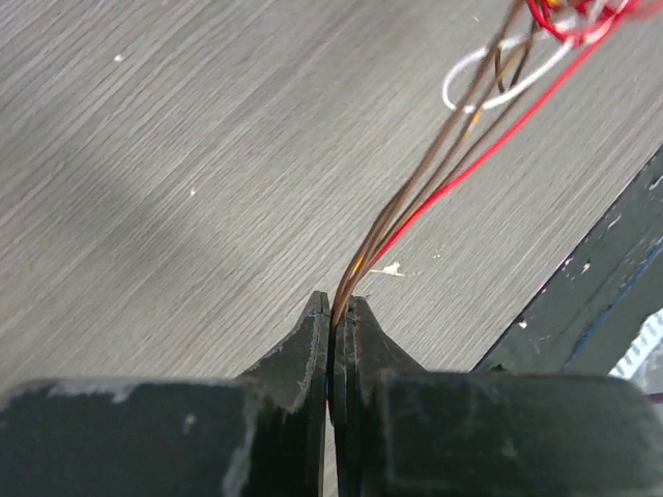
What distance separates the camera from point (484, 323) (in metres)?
0.312

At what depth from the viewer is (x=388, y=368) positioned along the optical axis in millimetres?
86

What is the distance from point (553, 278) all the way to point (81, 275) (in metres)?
0.308

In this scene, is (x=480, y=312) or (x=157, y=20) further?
(x=480, y=312)

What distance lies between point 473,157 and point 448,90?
0.153 ft

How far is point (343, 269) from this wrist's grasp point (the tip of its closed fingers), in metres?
0.126

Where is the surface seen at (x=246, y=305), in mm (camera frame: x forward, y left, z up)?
(260, 49, -33)

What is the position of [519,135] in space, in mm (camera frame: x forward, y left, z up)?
(301, -129, 78)

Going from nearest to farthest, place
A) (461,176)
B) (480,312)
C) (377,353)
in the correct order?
(377,353)
(461,176)
(480,312)

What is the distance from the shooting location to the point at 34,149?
0.720ft

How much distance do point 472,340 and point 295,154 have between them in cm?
17.7

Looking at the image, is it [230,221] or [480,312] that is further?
[480,312]

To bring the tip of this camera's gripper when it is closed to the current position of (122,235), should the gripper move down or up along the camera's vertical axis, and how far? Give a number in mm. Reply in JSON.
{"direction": "up", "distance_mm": 25}

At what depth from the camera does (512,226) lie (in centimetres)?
30.9

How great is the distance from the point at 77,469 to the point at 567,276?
0.357 metres

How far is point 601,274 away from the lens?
33.9 centimetres

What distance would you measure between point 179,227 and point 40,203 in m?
0.065

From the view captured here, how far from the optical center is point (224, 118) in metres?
0.243

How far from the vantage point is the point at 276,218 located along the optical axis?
0.850 ft

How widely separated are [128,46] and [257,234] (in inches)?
4.51

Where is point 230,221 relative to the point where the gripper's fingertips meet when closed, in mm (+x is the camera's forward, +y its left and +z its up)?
(102, 58, 34)

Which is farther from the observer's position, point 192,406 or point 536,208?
point 536,208

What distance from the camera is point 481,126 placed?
0.291 meters

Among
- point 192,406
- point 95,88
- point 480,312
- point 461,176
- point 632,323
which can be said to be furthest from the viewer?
point 632,323

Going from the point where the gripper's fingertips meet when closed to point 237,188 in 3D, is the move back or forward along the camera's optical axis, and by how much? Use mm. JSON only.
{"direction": "forward", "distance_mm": 101}

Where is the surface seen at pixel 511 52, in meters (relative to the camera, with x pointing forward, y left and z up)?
(0.290, -0.119, 0.129)

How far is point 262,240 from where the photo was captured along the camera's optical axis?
258 mm
